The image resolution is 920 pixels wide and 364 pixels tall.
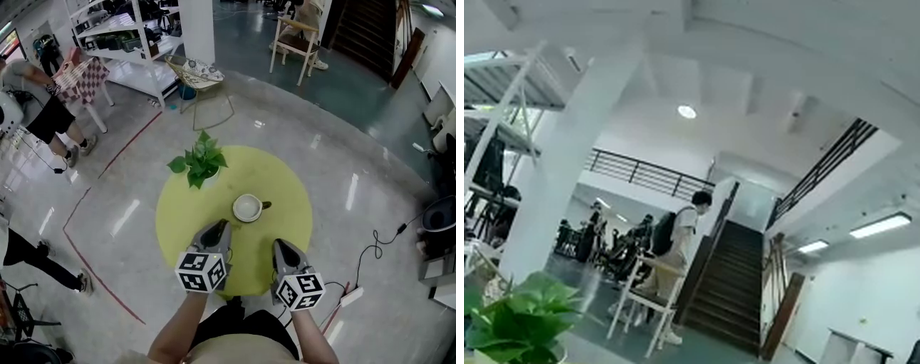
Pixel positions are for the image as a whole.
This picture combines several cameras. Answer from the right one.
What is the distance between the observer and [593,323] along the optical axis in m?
1.714

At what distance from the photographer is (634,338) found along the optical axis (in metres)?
1.737

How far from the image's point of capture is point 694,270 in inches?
121.82

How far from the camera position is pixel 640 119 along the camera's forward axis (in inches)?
297.08

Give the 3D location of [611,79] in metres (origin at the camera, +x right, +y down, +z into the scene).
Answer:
(-0.590, -0.813, 1.962)

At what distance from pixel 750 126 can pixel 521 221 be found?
257.79 inches

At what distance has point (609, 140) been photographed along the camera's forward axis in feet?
24.447

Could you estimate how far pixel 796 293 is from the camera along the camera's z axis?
112.93 inches

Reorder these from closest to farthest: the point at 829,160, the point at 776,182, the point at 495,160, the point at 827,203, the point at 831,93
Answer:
the point at 495,160
the point at 831,93
the point at 827,203
the point at 829,160
the point at 776,182

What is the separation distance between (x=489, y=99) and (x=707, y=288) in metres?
3.692

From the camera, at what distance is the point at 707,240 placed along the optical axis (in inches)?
127.23

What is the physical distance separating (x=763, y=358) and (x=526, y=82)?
12.292 feet

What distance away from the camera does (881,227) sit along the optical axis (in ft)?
9.095

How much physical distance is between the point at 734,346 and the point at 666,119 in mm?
6270

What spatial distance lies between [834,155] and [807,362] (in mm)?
3426

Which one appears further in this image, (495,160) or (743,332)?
(743,332)

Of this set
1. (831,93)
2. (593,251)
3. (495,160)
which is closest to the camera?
(495,160)

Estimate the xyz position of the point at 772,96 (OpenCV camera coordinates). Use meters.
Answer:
(1.878, -2.073, 6.218)

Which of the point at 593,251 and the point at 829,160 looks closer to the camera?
the point at 829,160

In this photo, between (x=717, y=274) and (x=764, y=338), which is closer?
(x=764, y=338)

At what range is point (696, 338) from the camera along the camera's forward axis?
248.2cm

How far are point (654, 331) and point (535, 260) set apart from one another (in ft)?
4.447

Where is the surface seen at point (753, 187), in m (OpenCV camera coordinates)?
(1.586, 0.092, 6.757)
